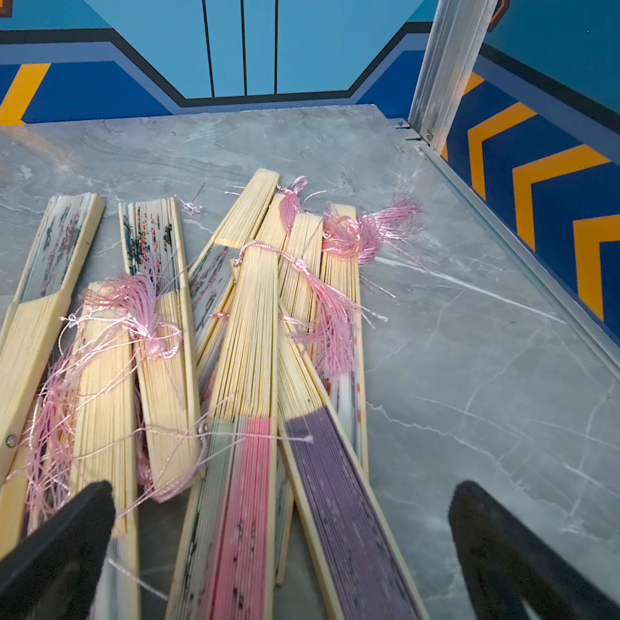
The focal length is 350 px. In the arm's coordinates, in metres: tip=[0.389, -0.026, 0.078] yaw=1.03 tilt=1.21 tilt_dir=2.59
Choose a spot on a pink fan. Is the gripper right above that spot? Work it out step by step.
Pink fan: at (241, 510)
Spot straight below the gripper: (281, 547)
Offset right in the picture ≈ -0.015 m
Offset up in the picture ≈ 0.007 m
Picture right, in the arm's axes = (cos(yaw), sin(yaw)) = (cos(1.03), sin(1.03)) = (0.515, 0.857)
Picture up, in the arm's axes = (-sin(yaw), cos(yaw)) = (-0.857, 0.515)
Move = offset right × picture right + offset up × picture up = -0.015 × (0.515, 0.857) + 0.007 × (-0.857, 0.515) = (-0.014, -0.009) m
Target = tip + move = (0.389, -0.026) + (-0.014, -0.009) = (0.375, -0.035) m
Distance to move = √((-0.014)² + (-0.009)²) = 0.017 m
Lined up (within 0.02 m)? 0.017 < 0.02, so yes
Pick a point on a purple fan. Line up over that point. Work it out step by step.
Purple fan: at (344, 505)
Spot straight below the gripper: (281, 547)
Offset right in the picture ≈ 0.024 m
Offset up in the picture ≈ 0.012 m
Picture right, in the arm's axes = (cos(yaw), sin(yaw)) = (cos(1.03), sin(1.03)) = (0.515, 0.857)
Picture up, in the arm's axes = (-sin(yaw), cos(yaw)) = (-0.857, 0.515)
Move = offset right × picture right + offset up × picture up = 0.024 × (0.515, 0.857) + 0.012 × (-0.857, 0.515) = (0.002, 0.027) m
Target = tip + move = (0.389, -0.026) + (0.002, 0.027) = (0.391, 0.001) m
Distance to move = √(0.002² + 0.027²) = 0.027 m
Lined up before the move (within 0.02 m)? 0.027 ≥ 0.02, so no
